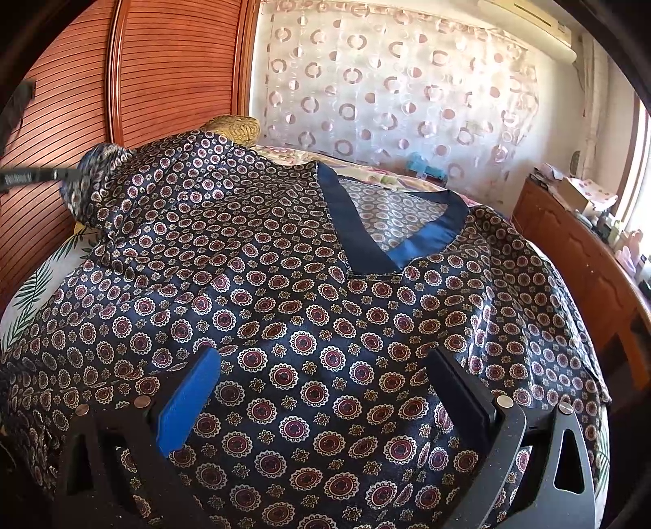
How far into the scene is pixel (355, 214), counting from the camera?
Roughly 10.9 inches from the viewpoint.
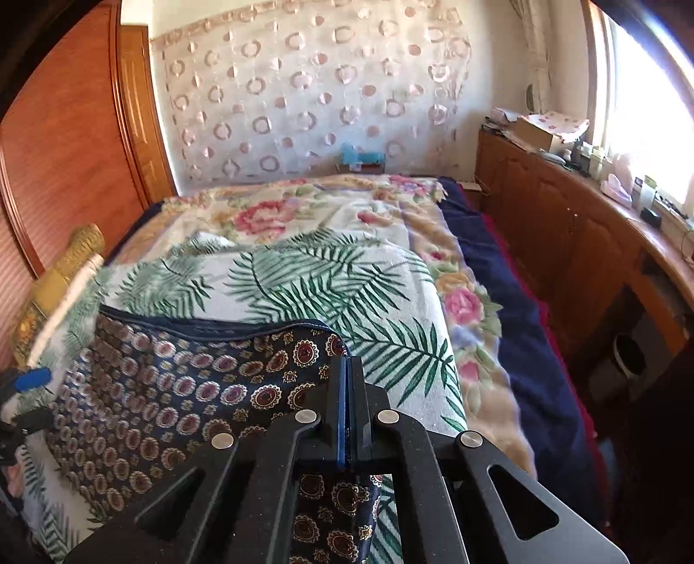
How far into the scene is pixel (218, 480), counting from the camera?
Roughly 2.1 inches from the viewpoint.
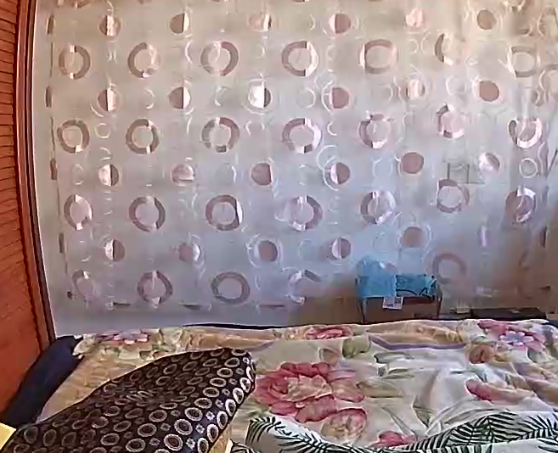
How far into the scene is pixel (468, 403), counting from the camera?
Roughly 40.6 inches from the viewpoint.
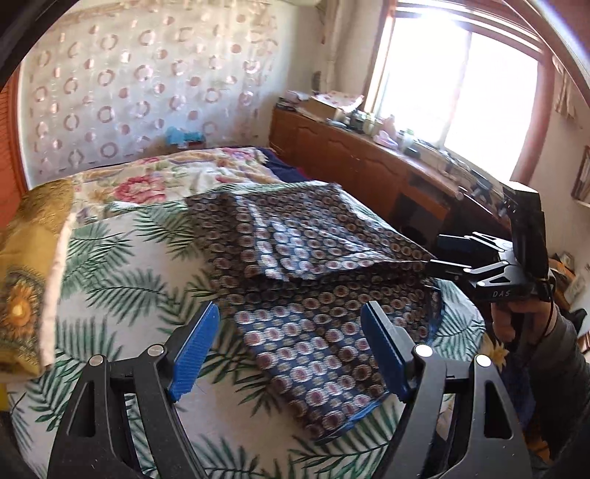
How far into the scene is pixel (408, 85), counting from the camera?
Roughly 50.0 inches from the viewpoint.
